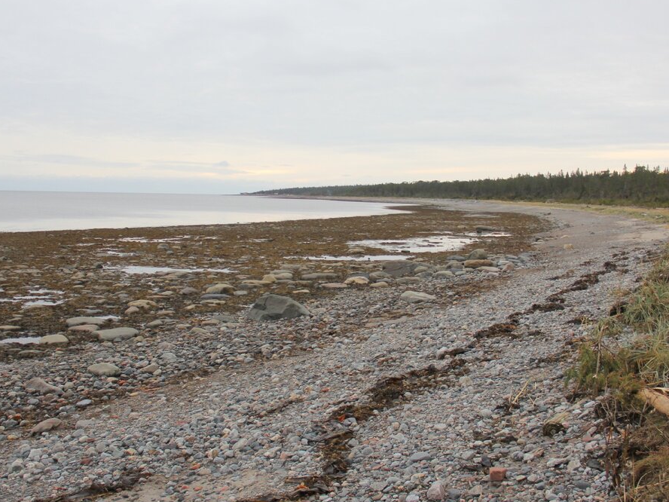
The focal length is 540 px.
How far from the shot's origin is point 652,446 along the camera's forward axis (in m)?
3.91

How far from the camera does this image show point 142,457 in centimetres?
538

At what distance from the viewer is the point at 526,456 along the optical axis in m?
4.38

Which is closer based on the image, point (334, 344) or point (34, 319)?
point (334, 344)

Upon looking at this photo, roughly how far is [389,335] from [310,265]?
10907 millimetres

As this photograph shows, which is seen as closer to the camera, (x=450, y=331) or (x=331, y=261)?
(x=450, y=331)

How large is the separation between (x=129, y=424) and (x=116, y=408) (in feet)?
2.41

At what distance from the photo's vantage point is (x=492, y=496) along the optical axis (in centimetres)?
390

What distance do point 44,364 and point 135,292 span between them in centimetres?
614

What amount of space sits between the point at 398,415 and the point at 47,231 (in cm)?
3614

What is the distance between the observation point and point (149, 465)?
5221mm

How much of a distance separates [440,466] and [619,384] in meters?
1.90

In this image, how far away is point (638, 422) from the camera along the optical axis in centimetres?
440

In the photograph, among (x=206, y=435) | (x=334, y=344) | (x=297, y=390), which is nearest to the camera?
(x=206, y=435)

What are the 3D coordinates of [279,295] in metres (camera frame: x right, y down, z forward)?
(-1.33, 1.08, 12.81)

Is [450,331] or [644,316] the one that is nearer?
[644,316]

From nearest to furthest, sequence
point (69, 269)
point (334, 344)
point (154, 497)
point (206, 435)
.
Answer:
point (154, 497) → point (206, 435) → point (334, 344) → point (69, 269)

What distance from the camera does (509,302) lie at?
39.3 ft

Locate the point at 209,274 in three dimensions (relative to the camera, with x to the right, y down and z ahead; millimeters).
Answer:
(-4235, 814, 18120)

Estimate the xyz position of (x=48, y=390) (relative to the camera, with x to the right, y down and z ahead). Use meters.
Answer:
(-4.06, 1.97, 7.44)

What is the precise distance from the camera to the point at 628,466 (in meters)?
3.80

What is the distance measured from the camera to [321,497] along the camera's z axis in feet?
14.0

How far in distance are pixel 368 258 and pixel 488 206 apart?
58.5 metres
